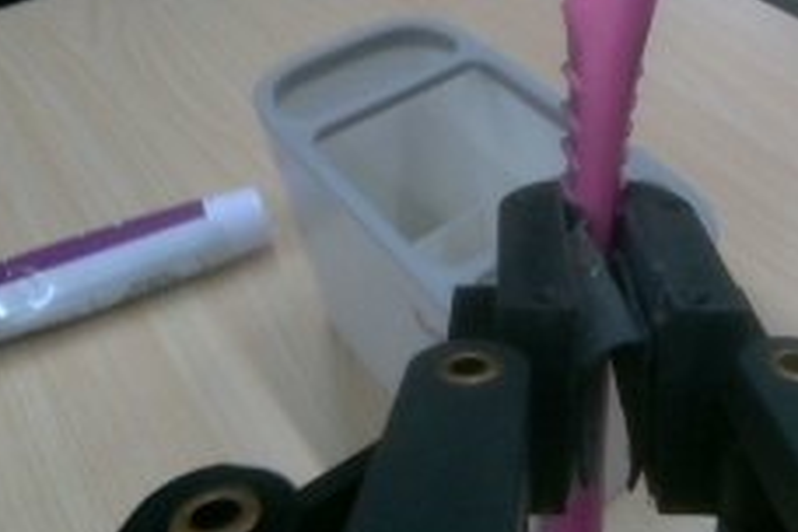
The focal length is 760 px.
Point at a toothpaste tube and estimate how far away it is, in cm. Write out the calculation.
Location: (22, 288)
Opposite edges: (9, 260), (30, 330)
Span in pixels = sqrt((30 - 9)**2 + (330 - 260)**2) = 73 px
Actual span ~ 2.9 cm
Depth = focal length * actual span / span in pixels = 760 * 2.9 / 73 = 30.2 cm
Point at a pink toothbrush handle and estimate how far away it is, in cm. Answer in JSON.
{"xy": [593, 103], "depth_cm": 9.2}
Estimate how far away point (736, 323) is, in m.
0.075
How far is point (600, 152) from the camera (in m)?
0.094
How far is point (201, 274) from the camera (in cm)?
33.4
